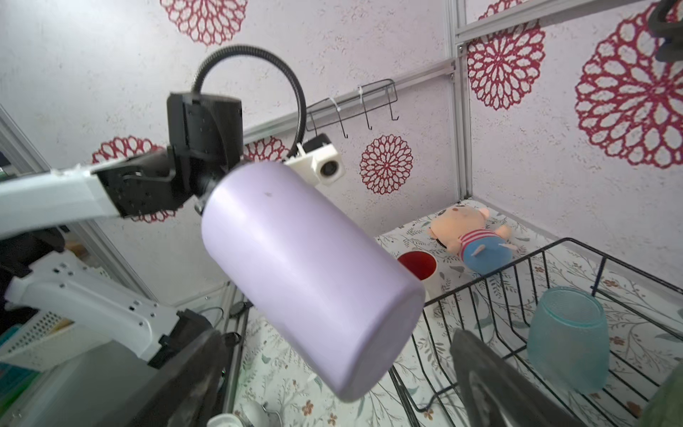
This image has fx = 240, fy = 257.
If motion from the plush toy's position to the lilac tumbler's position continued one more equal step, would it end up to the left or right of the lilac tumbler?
left
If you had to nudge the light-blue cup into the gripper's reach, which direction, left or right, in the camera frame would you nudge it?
left
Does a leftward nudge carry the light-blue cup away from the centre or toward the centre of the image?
toward the centre
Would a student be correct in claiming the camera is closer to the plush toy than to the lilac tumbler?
no
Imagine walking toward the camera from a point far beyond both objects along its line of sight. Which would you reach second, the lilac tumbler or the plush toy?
the lilac tumbler
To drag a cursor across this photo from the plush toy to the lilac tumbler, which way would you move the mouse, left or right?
left
